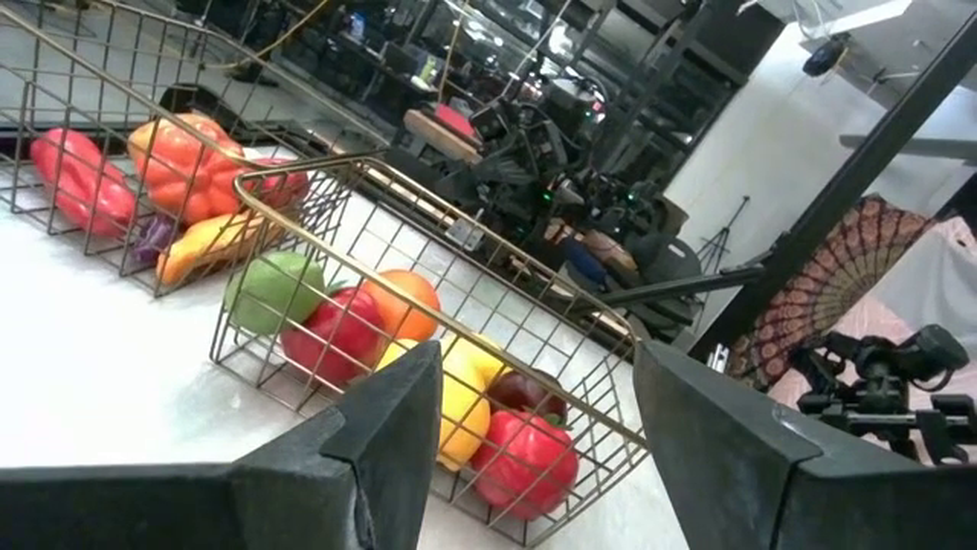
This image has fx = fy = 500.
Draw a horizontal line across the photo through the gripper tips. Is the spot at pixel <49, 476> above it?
Nope
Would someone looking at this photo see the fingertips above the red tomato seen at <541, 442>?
Yep
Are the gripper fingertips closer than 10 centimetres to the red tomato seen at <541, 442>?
Nope
